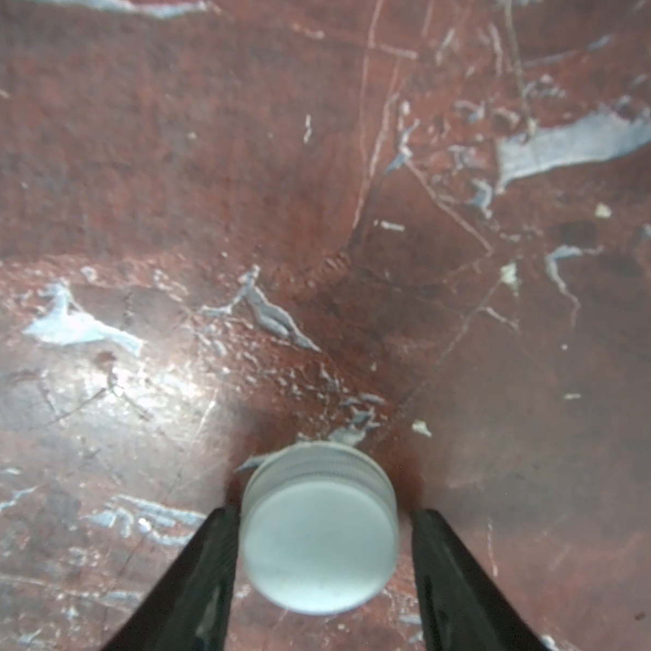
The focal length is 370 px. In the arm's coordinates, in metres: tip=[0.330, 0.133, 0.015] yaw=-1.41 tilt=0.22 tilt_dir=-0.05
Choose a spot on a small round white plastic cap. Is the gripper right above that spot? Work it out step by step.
Small round white plastic cap: at (318, 509)
Going straight down, the gripper lands at: (324, 529)
Gap right in the picture ≈ -0.002 m
Gap up in the picture ≈ 0.011 m
Picture right, in the arm's axes = (cos(yaw), sin(yaw)) = (cos(-1.41), sin(-1.41)) = (0.160, -0.987)
Picture up, in the arm's axes = (-sin(yaw), cos(yaw)) = (0.987, 0.160)
Move = gap right × picture right + gap up × picture up = -0.002 × (0.160, -0.987) + 0.011 × (0.987, 0.160) = (0.011, 0.004) m
New position = tip + move = (0.330, 0.133) + (0.011, 0.004) = (0.341, 0.137) m
Distance to move = √(0.011² + 0.004²) = 0.012 m
Lined up (within 0.02 m)? 0.012 < 0.02, so yes
